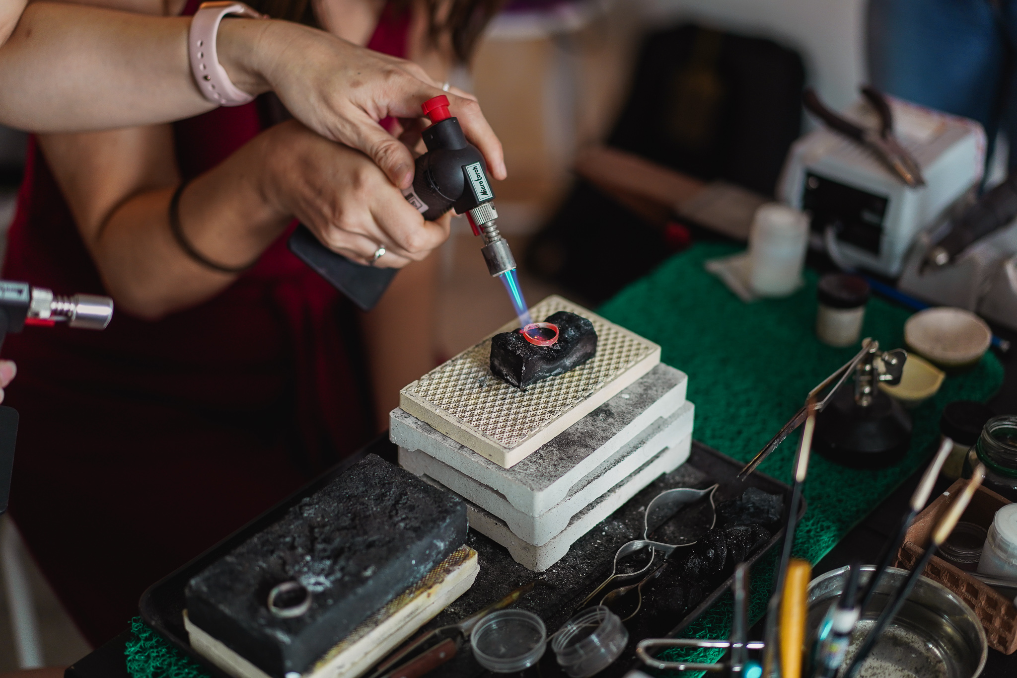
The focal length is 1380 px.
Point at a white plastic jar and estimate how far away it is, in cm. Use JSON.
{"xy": [777, 249], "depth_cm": 119.4}
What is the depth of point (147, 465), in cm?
119.2
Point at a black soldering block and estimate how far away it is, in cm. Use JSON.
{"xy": [542, 357], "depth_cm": 91.9}
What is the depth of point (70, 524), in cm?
115.3
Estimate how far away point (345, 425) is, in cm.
133.6
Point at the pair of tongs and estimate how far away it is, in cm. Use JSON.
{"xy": [656, 520], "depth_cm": 94.5}
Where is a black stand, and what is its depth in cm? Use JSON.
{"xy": [862, 431], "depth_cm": 101.1}
